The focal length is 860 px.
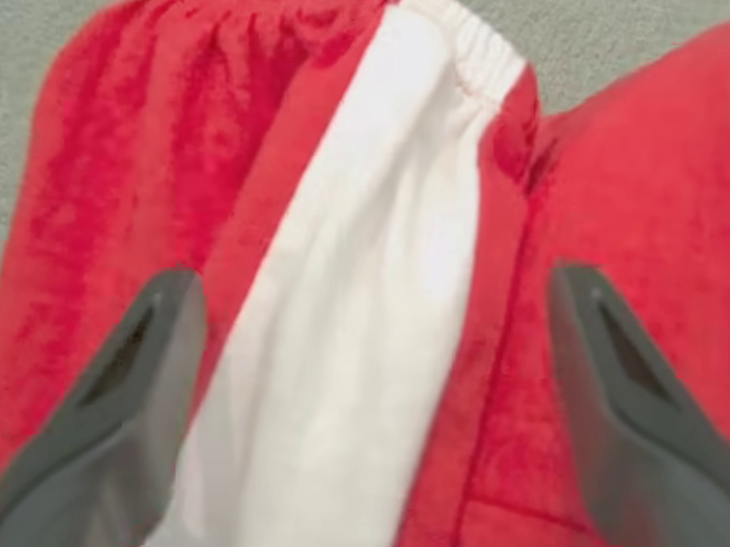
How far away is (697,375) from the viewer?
0.373ft

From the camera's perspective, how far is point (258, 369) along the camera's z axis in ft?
0.352

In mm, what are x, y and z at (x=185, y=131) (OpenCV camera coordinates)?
(-27, -22, 131)

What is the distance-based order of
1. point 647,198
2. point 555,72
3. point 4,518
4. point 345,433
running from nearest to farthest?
point 4,518 < point 345,433 < point 647,198 < point 555,72

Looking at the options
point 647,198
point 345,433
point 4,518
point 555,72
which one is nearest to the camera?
point 4,518

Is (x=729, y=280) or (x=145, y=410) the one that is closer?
(x=145, y=410)

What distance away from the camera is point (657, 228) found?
12.3 centimetres

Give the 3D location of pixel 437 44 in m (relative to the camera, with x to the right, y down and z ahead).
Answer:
(0.011, -0.033, 0.122)

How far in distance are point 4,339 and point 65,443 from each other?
0.058m

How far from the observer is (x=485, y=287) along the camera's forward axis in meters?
0.114

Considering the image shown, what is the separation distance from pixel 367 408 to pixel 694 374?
4.3cm

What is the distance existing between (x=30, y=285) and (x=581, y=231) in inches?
3.30

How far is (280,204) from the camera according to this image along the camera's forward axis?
0.114m

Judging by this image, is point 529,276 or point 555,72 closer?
point 529,276

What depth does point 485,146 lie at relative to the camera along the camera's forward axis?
0.124 m

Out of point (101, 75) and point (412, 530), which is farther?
point (101, 75)

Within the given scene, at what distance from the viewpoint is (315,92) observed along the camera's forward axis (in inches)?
4.71

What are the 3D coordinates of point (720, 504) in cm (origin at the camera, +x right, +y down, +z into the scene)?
(3.1, 2.0, 7.6)

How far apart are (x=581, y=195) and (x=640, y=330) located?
3.7 centimetres

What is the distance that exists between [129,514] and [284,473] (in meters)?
0.024

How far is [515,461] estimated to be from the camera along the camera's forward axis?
0.114 meters

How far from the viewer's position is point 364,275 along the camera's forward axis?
112mm
